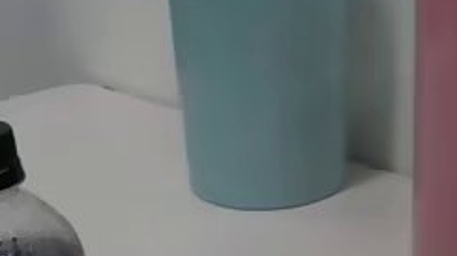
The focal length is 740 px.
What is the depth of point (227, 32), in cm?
58.6
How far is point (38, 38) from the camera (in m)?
1.20
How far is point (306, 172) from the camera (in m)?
0.64
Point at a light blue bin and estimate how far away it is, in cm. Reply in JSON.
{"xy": [257, 42], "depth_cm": 58.5}
